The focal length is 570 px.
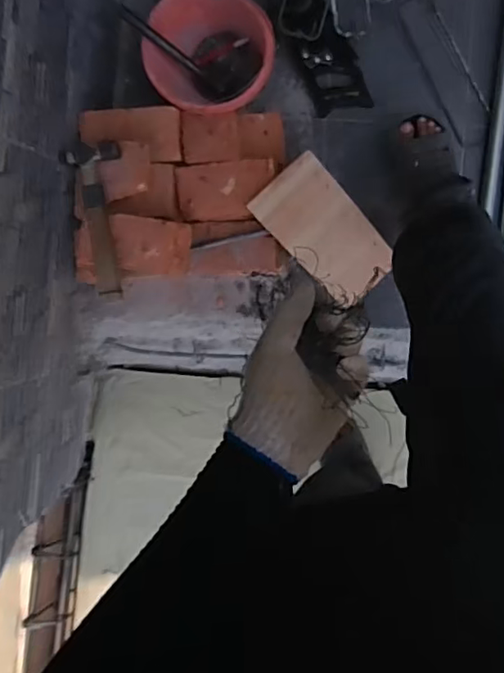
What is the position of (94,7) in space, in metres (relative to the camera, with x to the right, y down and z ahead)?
(-0.336, -0.703, 1.178)

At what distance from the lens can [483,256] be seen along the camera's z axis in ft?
2.235

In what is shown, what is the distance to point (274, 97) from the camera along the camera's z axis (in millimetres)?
1239

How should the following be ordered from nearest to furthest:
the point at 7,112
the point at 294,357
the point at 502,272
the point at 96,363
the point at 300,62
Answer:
the point at 294,357, the point at 502,272, the point at 7,112, the point at 300,62, the point at 96,363

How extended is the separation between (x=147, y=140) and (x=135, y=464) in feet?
2.610

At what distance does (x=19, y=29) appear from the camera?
939 mm

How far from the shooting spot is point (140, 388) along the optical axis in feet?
4.820

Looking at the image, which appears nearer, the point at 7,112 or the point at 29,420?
the point at 7,112

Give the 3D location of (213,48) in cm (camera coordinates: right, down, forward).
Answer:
(-8.8, -65.2, 123.4)

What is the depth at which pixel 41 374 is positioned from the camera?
1.146m

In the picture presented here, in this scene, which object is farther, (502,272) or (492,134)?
(492,134)

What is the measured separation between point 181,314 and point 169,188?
11.38 inches

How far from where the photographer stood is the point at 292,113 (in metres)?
1.239

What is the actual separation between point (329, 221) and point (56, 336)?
1.937 feet

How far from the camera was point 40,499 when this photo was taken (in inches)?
47.42

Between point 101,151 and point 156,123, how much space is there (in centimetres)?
12.7

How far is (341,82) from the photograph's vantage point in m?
1.188

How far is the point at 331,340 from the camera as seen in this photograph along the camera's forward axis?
1.541 ft

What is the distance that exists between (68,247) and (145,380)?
416 millimetres

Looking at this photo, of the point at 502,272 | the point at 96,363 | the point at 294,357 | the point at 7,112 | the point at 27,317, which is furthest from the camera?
the point at 96,363

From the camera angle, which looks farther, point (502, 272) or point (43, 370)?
point (43, 370)

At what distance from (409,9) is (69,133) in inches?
30.77

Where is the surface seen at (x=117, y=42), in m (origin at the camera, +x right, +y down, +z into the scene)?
(-0.309, -0.676, 1.273)
